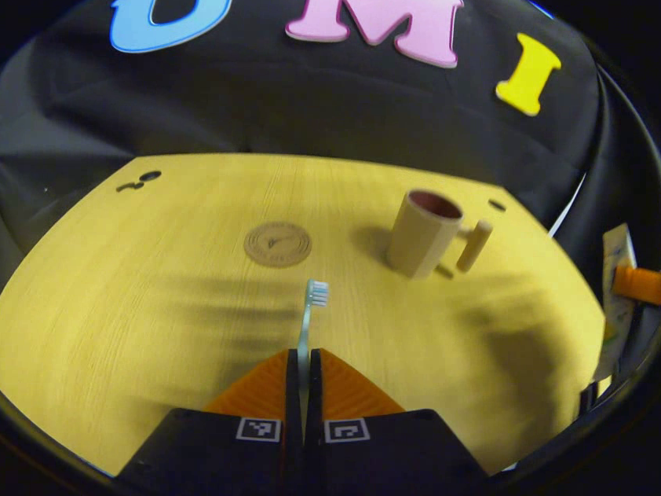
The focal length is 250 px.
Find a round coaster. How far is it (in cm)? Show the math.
Pixel: (276, 244)
Edges: (243, 244), (312, 244)
Span in pixels = 312 - 243 = 69 px
Physical span ≈ 9.5 cm
Distance from the camera = focal length · physical span / span in pixels = 250 · 9.5 / 69 = 34.4 cm
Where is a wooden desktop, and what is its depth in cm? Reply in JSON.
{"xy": [135, 317], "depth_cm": 22.0}
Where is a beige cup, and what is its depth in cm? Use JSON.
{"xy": [425, 232], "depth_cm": 25.3}
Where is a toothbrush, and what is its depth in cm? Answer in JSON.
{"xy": [312, 296], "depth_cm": 18.0}
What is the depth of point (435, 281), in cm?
30.4
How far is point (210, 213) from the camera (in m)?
0.388
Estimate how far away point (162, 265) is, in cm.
28.7
